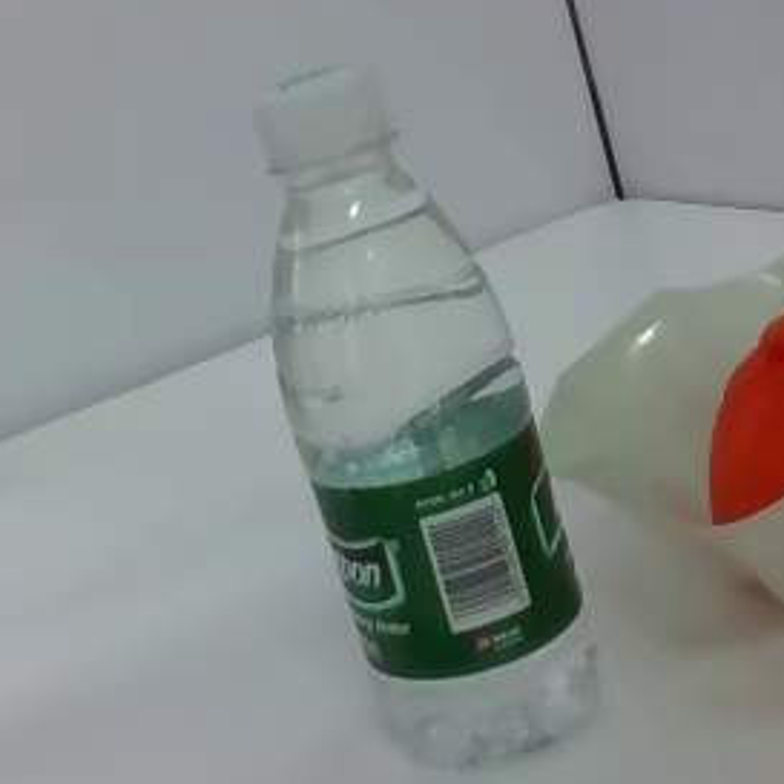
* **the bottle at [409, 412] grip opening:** 5.8 cm
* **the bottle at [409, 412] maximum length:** 17.7 cm
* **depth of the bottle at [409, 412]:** 41.6 cm
